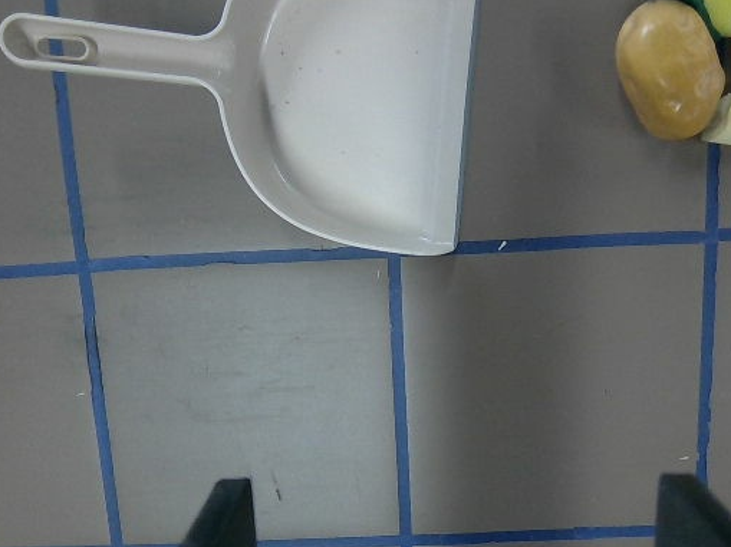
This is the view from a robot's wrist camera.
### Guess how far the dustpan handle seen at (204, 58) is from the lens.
42.7 centimeters

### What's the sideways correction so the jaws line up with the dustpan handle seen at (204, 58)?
left: 14.7 centimeters

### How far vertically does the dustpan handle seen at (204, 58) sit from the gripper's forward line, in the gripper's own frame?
up: 14.5 centimeters

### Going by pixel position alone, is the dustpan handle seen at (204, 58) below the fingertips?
no

